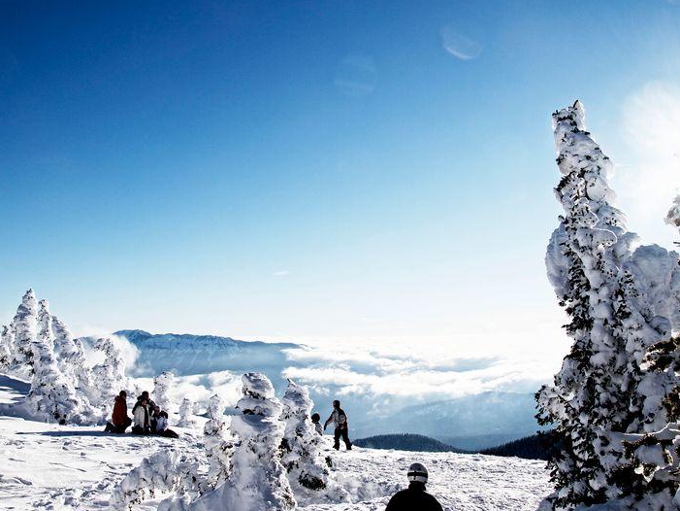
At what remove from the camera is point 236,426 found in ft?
28.1

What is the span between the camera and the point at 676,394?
14.2 ft

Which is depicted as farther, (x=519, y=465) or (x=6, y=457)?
(x=519, y=465)

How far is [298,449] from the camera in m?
14.2

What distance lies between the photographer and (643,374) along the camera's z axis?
854cm

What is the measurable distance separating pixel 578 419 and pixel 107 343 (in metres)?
48.8

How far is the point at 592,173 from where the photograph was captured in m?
10.6

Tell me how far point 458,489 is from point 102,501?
410 inches

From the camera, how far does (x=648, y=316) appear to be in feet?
30.7

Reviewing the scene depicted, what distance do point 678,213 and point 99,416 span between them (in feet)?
141

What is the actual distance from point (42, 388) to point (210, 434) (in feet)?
89.5

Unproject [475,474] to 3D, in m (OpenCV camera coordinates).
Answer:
(5.36, 8.58, 18.74)

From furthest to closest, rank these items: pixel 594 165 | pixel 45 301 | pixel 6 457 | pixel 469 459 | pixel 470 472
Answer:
pixel 45 301, pixel 469 459, pixel 470 472, pixel 6 457, pixel 594 165

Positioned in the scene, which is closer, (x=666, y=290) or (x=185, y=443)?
(x=666, y=290)

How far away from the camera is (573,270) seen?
34.8 ft

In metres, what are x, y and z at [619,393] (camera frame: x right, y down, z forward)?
(5.44, 2.68, 9.18)

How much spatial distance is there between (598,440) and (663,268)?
3.83m

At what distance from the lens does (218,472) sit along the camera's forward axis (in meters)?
9.70

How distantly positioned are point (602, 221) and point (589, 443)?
4551mm

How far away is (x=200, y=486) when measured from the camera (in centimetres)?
975

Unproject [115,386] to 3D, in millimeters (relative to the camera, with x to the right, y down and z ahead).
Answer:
(-22073, 12844, 47825)

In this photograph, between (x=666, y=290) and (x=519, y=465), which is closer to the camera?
(x=666, y=290)

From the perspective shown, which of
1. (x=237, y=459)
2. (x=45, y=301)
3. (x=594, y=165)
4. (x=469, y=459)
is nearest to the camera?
(x=237, y=459)
